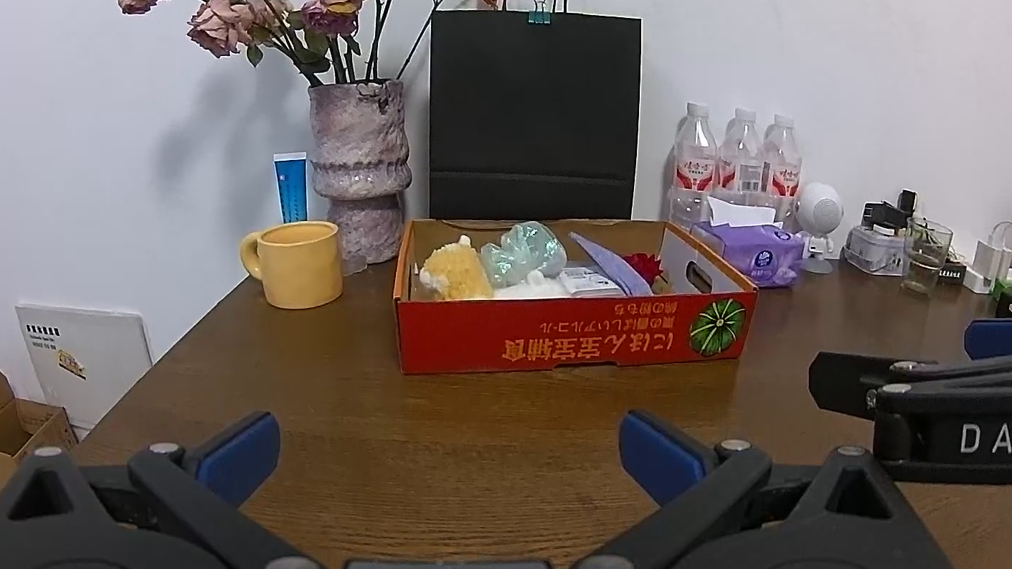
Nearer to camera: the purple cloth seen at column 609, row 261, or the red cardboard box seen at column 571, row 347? the red cardboard box
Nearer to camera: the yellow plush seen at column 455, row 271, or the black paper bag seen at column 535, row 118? the yellow plush
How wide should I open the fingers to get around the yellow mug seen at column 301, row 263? 9.7 cm
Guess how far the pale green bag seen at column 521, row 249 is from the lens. 49.8 cm
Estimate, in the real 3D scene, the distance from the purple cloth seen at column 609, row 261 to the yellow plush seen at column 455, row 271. 17.9 cm
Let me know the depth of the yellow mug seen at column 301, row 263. 56.1 cm
